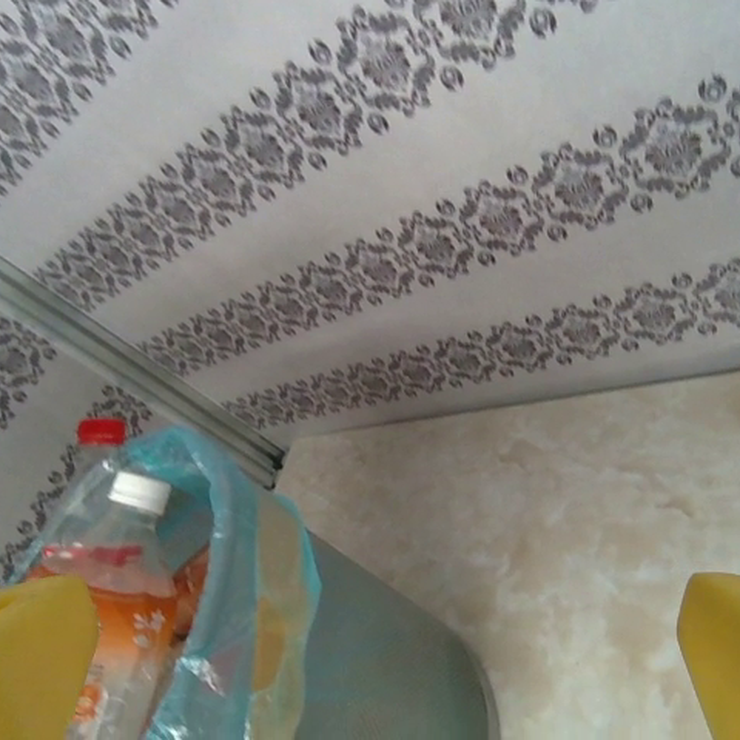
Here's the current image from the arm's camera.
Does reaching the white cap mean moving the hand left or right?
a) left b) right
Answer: a) left
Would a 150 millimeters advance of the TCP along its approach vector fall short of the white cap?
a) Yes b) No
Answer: a) Yes
